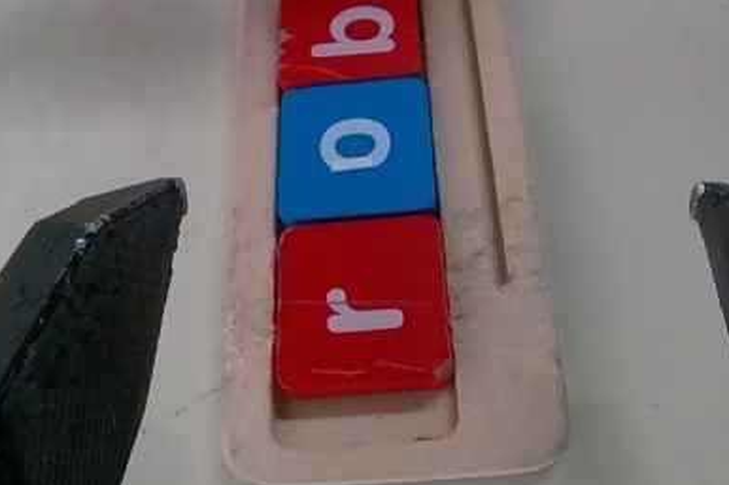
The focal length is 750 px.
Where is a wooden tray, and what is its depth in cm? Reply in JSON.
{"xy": [495, 425], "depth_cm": 12.9}
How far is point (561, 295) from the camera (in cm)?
14.3
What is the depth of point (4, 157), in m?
0.171
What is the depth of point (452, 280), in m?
0.142
